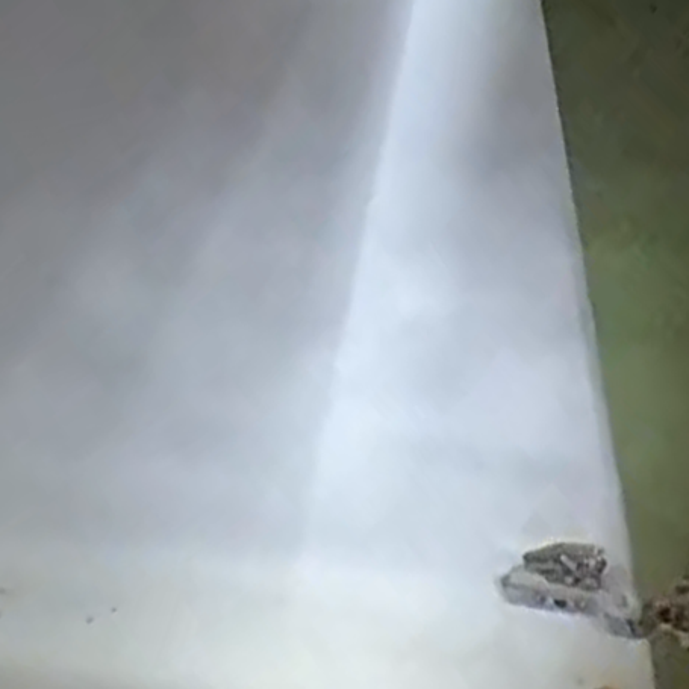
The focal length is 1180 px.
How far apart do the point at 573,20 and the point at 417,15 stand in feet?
0.291

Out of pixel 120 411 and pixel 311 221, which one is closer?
pixel 311 221

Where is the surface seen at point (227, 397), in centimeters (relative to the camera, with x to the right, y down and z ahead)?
(-7.5, 3.4, 76.3)

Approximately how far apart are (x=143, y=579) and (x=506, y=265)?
1.418ft

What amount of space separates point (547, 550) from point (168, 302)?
10.84 inches

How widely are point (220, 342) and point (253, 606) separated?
0.237m

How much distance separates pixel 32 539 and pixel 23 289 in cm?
24.3

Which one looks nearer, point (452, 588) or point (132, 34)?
point (132, 34)

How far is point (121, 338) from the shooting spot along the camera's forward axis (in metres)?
0.758

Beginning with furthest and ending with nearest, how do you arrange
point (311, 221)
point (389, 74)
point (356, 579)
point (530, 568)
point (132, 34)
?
1. point (356, 579)
2. point (530, 568)
3. point (311, 221)
4. point (389, 74)
5. point (132, 34)

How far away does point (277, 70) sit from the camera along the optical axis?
1.900 ft

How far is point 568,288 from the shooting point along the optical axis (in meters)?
0.627

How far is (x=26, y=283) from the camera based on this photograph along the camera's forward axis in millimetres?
740

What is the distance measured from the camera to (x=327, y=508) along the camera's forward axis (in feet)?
2.601

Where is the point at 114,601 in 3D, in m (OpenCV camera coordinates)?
(-0.177, 0.197, 0.918)

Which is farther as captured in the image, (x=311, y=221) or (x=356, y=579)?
(x=356, y=579)

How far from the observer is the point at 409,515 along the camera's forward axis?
77.1cm

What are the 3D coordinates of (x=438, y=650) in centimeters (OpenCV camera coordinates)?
(6.3, 20.5, 81.1)

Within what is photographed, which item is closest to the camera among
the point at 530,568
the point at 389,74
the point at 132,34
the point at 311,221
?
the point at 132,34

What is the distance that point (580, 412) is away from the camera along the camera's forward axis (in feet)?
2.197

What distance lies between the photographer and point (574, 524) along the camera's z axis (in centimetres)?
71.3

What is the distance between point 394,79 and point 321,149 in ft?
0.177

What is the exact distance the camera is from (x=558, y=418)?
2.228 ft
